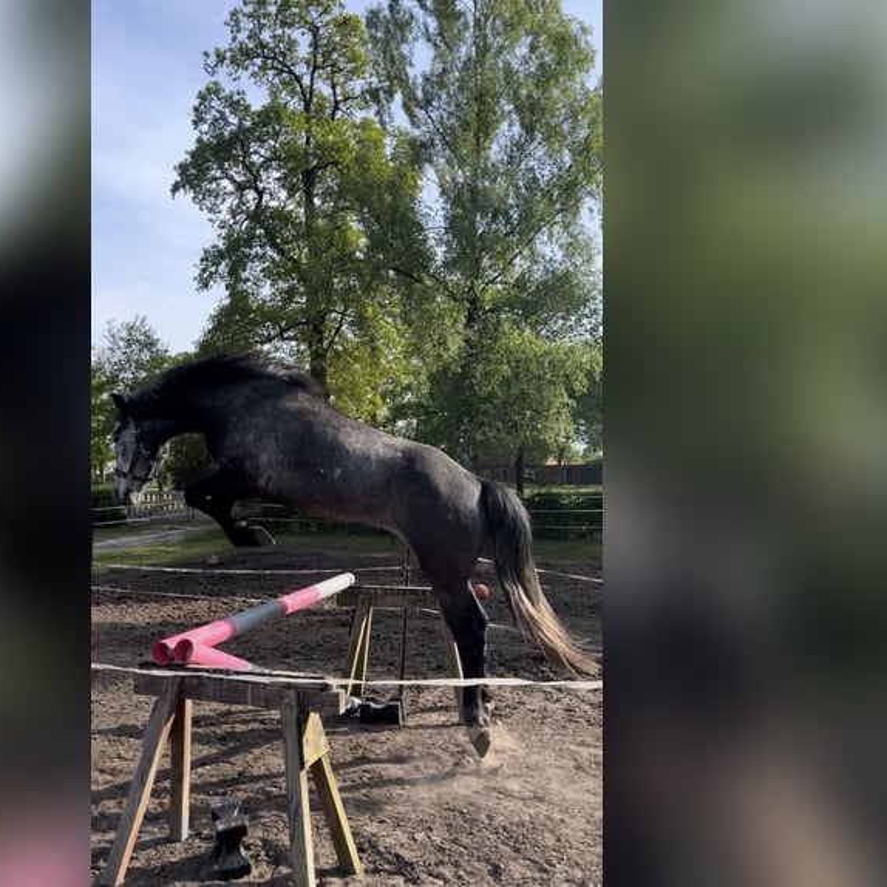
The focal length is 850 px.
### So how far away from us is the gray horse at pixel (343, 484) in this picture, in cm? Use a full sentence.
Seen from the camera, the gray horse at pixel (343, 484) lies at a depth of 416.1 cm.

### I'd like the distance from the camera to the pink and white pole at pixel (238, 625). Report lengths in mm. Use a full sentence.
The distance from the camera to the pink and white pole at pixel (238, 625) is 4211 mm.

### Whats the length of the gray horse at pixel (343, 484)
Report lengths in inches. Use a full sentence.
From one end to the other, the gray horse at pixel (343, 484) is roughly 108.8 in.

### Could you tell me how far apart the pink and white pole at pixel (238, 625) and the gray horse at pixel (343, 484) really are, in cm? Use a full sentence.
Between the pink and white pole at pixel (238, 625) and the gray horse at pixel (343, 484), the distance is 87.3 cm.

